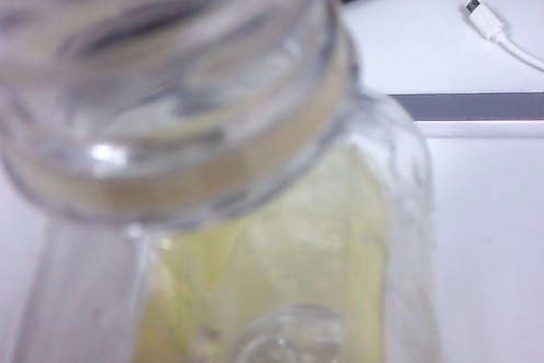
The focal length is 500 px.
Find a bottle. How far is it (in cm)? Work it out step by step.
Position in the image: (173, 100)
Endpoints: (0, 152), (419, 135)
Apparent size = √((419 - 0)² + (152 - 135)²) = 419 px
Real size ≈ 18.4 cm
Distance from the camera = focal length · real size / apparent size = 500 · 18.4 / 419 = 22.0 cm
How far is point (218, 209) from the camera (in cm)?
20.1
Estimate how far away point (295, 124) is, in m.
0.217
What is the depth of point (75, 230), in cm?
20.0
